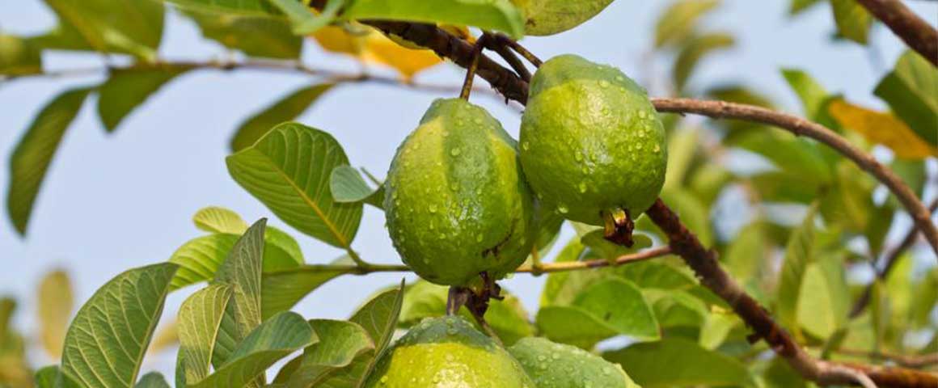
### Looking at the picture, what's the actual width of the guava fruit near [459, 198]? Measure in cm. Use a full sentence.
A gripper closing on the guava fruit near [459, 198] needs an opening of about 5.9 cm.

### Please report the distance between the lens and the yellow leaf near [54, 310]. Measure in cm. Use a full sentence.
Looking through the camera, the yellow leaf near [54, 310] is about 161.9 cm away.

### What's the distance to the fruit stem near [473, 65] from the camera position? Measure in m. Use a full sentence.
The fruit stem near [473, 65] lies at roughly 0.744 m from the camera.

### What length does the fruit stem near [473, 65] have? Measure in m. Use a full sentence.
Based on the photo, the length of the fruit stem near [473, 65] is estimated at 0.029 m.

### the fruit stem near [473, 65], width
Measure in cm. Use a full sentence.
A gripper closing on the fruit stem near [473, 65] needs an opening of about 0.4 cm.

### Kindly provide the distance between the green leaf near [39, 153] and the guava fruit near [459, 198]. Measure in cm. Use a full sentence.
The vector from the green leaf near [39, 153] to the guava fruit near [459, 198] has a length of 48.1 cm.

